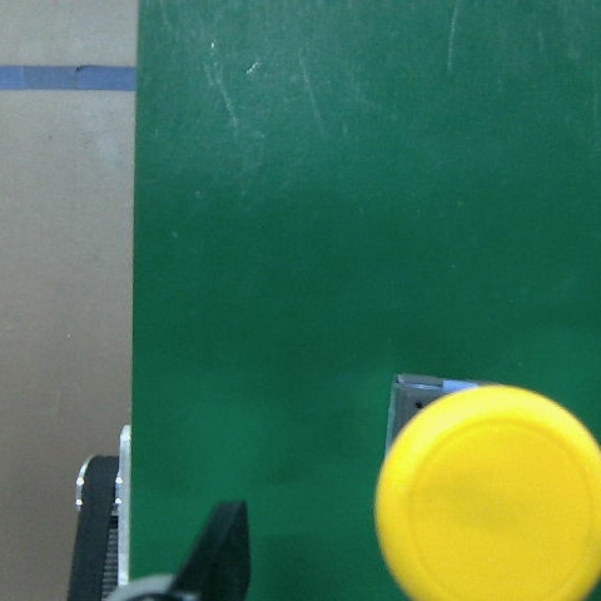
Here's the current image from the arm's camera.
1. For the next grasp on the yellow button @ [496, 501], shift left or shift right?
right
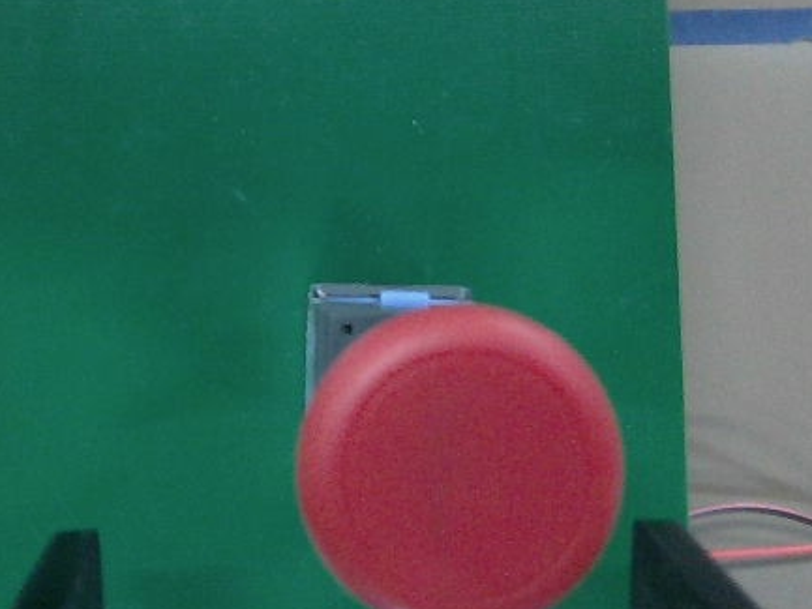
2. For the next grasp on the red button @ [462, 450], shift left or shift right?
right
